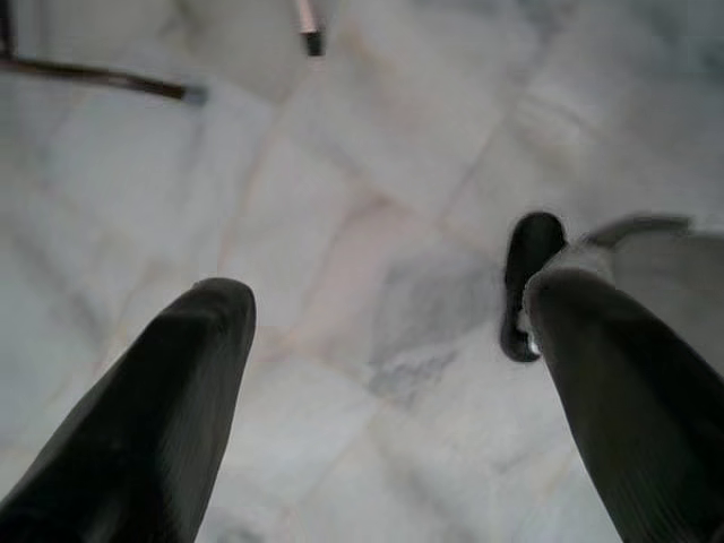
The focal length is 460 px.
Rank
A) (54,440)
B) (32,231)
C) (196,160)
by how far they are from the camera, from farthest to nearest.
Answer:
(32,231), (196,160), (54,440)

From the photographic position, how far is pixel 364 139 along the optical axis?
2.021ft

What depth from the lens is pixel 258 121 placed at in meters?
0.641

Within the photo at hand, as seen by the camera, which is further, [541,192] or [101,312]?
[101,312]

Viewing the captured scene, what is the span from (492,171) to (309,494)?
1.725 feet

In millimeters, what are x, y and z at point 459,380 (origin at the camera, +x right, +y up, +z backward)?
(128, -152, -632)

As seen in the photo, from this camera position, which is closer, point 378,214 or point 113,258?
point 378,214

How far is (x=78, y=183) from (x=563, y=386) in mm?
874

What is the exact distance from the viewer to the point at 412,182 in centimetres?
62.7

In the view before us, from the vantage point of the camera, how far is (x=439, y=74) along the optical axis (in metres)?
0.600

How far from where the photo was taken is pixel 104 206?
2.415ft

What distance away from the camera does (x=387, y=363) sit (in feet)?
2.104

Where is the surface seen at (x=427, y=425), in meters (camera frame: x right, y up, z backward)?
(0.084, -0.216, -0.638)

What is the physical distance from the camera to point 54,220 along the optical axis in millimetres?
780

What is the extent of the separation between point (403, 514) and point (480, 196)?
0.456m

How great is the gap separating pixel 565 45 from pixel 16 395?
3.308 ft

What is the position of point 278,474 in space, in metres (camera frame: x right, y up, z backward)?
(-0.128, -0.299, -0.670)

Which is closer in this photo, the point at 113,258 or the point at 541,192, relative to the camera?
the point at 541,192

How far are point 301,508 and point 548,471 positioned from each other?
0.352 metres

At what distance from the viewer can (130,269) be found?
704 millimetres

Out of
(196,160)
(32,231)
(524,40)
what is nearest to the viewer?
(524,40)

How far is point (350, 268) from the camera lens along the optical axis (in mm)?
639

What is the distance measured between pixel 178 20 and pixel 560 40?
54.6 centimetres
